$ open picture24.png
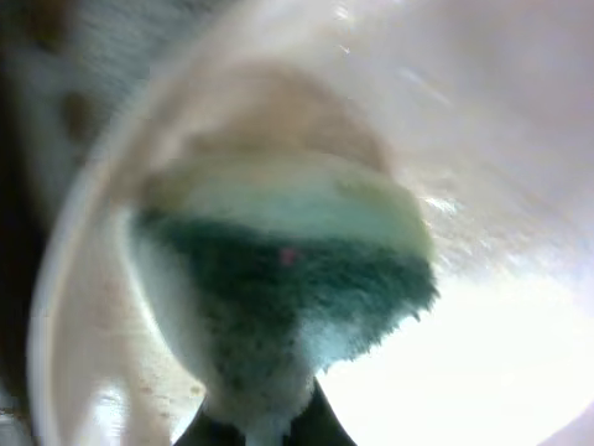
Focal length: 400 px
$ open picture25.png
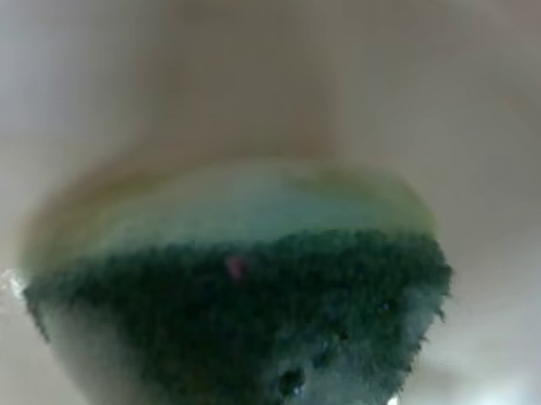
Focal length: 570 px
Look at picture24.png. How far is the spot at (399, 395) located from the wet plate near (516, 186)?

It comes to 6.4 cm.

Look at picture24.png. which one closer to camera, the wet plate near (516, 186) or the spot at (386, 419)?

The wet plate near (516, 186), it seems.

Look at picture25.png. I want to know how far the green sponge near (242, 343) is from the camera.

Estimated at 7.1 cm.

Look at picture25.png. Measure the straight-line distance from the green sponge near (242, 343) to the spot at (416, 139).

It comes to 4.7 cm.

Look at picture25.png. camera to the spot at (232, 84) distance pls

The camera is 8.3 cm from the spot at (232, 84).

